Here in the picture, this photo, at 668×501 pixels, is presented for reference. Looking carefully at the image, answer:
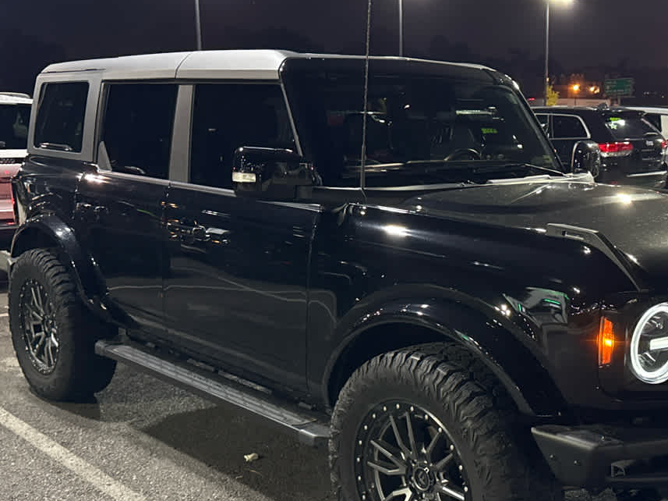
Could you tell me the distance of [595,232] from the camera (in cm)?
303

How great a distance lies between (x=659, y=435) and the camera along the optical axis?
110 inches

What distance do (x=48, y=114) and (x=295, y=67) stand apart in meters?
2.36

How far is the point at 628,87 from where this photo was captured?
2333 inches

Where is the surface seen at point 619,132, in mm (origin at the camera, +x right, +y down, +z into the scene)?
(4429, -1829, 14197)

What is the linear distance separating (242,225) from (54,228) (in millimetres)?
1831

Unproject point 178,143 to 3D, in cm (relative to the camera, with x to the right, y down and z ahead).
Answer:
(-76, -52, 461)

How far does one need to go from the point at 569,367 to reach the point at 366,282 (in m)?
0.93

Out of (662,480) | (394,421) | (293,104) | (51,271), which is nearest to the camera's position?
(662,480)

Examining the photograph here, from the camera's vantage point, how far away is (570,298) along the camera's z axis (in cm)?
285

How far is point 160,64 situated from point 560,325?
282cm

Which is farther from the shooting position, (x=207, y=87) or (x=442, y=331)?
(x=207, y=87)

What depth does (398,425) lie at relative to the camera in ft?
10.9

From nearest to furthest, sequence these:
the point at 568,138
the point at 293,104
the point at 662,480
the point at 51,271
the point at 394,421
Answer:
the point at 662,480 < the point at 394,421 < the point at 293,104 < the point at 51,271 < the point at 568,138

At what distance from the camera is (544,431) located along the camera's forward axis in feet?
9.39

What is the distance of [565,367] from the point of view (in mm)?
2870

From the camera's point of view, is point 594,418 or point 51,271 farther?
point 51,271

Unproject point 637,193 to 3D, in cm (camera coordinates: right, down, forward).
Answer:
(131, -24, 393)

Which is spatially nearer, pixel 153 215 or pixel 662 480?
pixel 662 480

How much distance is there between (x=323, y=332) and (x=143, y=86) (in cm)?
196

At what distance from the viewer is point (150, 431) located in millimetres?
5246

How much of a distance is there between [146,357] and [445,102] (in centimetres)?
202

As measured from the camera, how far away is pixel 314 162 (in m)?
3.86
